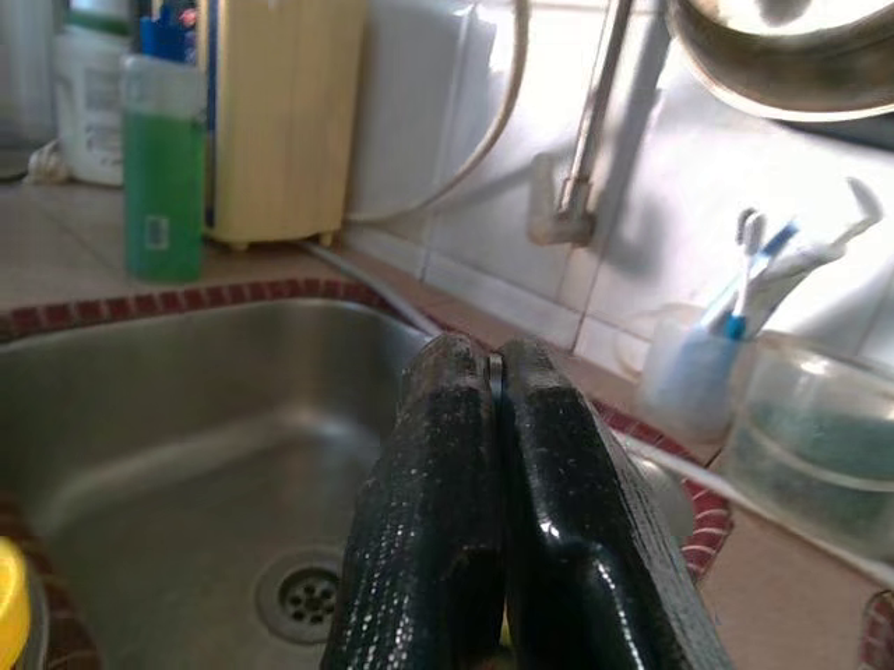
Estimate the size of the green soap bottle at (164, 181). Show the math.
Real size ≈ 17.0 cm
Edges: (164, 60), (164, 281)
Size in pixels = 281 − 60 = 221 px
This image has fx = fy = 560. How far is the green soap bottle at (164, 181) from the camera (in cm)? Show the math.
Depth = focal length × real size ÷ size in pixels = 560 × 17.0 ÷ 221 = 43.1 cm
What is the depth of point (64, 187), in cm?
67.4
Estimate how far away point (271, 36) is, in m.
0.496
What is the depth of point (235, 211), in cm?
52.7
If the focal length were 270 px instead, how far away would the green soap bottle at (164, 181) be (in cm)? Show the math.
Depth = focal length × real size ÷ size in pixels = 270 × 17.0 ÷ 221 = 20.8 cm
